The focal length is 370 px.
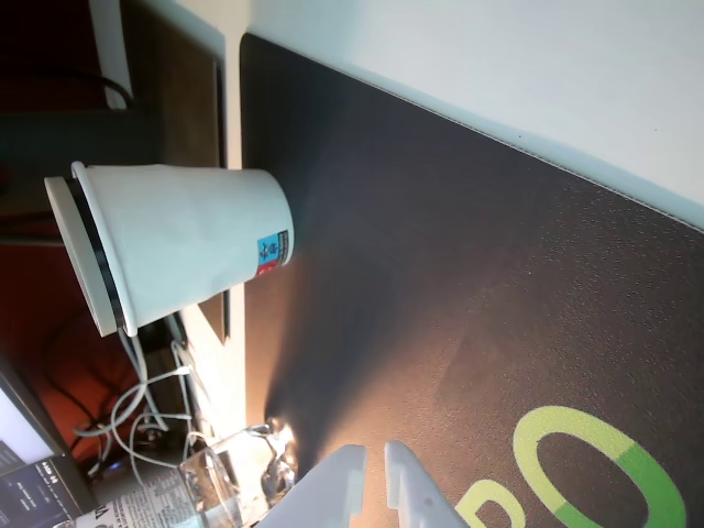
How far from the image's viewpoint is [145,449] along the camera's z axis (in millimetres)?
724
